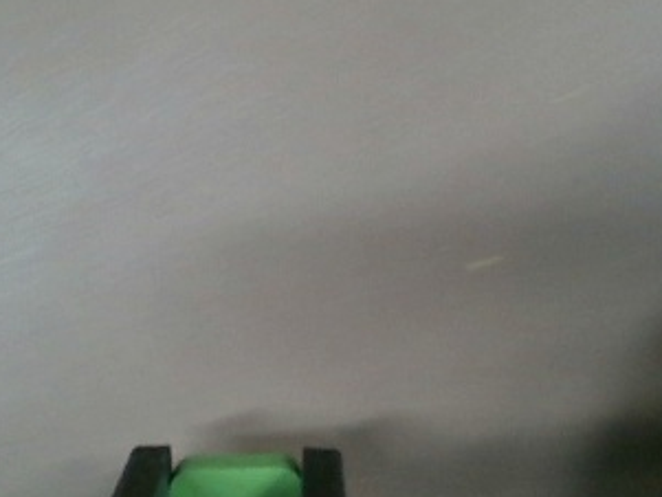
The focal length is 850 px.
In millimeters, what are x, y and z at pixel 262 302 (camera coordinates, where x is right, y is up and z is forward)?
(-15, -11, 182)

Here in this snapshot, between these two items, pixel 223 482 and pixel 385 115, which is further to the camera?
pixel 385 115

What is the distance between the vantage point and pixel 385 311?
0.597ft

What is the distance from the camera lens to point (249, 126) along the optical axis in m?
0.180

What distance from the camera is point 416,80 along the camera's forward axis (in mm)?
179

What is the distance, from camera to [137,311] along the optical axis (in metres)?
0.183

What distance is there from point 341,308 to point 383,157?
0.033m

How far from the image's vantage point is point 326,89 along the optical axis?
7.07 inches

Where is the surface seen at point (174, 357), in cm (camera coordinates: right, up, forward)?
(-3.4, -2.3, 18.3)

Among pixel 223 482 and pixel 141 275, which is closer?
pixel 223 482

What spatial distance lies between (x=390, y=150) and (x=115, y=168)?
59 mm

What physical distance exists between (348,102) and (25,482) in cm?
10.8

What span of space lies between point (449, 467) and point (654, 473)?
42 millimetres

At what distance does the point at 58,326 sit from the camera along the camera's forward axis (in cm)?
18.3

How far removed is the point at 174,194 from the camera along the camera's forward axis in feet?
0.595

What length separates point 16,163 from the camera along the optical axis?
18.1 centimetres

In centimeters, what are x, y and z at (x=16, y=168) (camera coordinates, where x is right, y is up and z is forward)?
(-6.8, 1.8, 18.2)

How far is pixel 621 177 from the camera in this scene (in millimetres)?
179

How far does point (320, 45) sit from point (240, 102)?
0.068 ft

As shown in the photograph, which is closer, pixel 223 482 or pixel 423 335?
pixel 223 482

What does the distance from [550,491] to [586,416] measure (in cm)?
1.7
